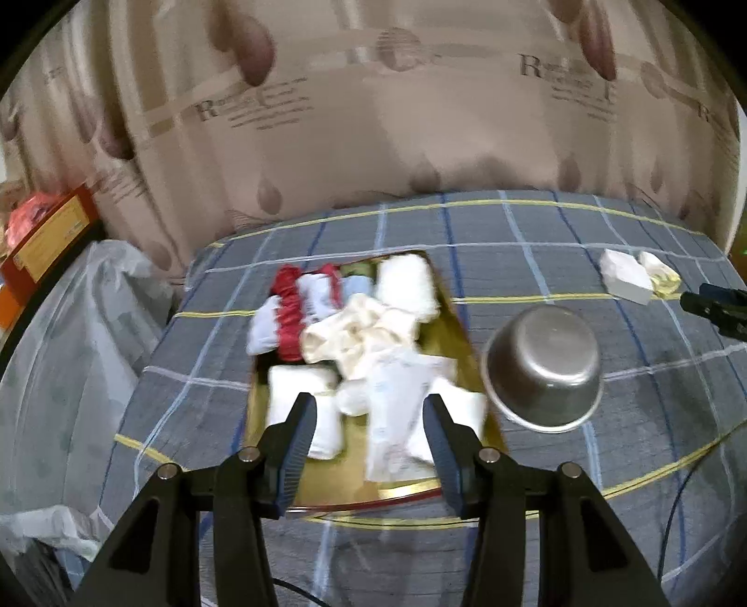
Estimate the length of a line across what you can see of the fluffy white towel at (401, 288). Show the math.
True size ≈ 5.9 cm
Endpoints: (374, 292), (436, 285)
Size in the image = sqrt((436 - 374)^2 + (292 - 285)^2) = 62 px
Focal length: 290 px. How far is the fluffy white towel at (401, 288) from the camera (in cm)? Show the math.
Distance = focal length * true size / size in the image = 290 * 5.9 / 62 = 27.6 cm
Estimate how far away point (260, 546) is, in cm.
4.5
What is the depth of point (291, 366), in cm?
24.1
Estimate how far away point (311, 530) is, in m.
0.172
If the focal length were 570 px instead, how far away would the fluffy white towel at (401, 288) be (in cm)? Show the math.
Distance = focal length * true size / size in the image = 570 * 5.9 / 62 = 54.2 cm
